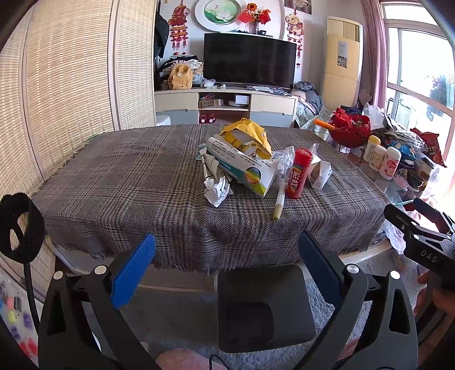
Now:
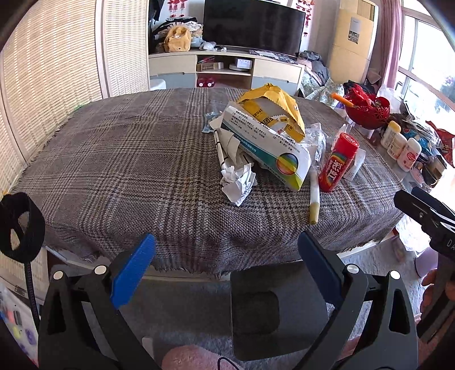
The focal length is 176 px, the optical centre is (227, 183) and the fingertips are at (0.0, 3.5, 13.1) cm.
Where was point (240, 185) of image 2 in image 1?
[216, 191]
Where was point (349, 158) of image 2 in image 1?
[305, 167]
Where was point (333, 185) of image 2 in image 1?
[297, 192]
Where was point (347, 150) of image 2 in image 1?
[303, 161]
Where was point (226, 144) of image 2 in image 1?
[209, 165]
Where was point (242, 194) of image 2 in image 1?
[218, 197]
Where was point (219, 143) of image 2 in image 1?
[204, 164]
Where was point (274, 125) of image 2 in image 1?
[247, 149]
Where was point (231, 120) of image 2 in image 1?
[212, 147]
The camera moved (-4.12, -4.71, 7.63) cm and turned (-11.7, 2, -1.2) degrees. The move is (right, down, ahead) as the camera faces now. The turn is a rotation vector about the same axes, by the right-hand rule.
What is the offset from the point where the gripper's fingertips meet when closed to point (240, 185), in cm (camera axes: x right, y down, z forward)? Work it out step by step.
Match in image 1: (216, 191)
Lens distortion: small
With the camera's turn undone = (216, 191) rotated by (11.7, -2, 1.2) degrees = (210, 154)
Parallax in y = 154 - 185 = -31 px
Pixels from centre = 154 - 183 = -29 px
Depth = (focal length * move down - pixels from centre * move ahead) / parallax = (176 * (-4.71) - (-29) * 7.63) / (-31) = (-828.96 - (-221.27)) / (-31) = -607.69 / (-31) = 19.6 cm
Right of the camera = (x - centre x) * depth / focal length = (240 - 227) * 19.6 / 176 = 1.4 cm
Down from the camera = (y - centre y) * depth / focal length = (185 - 183) * 19.6 / 176 = 0.2 cm
Offset = (right, down, depth) - fingertips = (1.4, 0.2, 19.6) - (0.0, 3.5, 13.1) = (1.4, -3.3, 6.5) cm
Between the fingers? no
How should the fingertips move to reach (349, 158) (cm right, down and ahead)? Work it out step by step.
Match in image 1: (305, 167)
Lens distortion: too large to triangulate
Depth by eye ~ 19.2 cm
Right of the camera ~ 16.3 cm
Down from the camera ~ -3.3 cm
Offset = (right, down, depth) - fingertips = (16.3, -3.3, 19.2) - (0.0, 3.5, 13.1) = (16.3, -6.8, 6.1) cm
Between the fingers? no
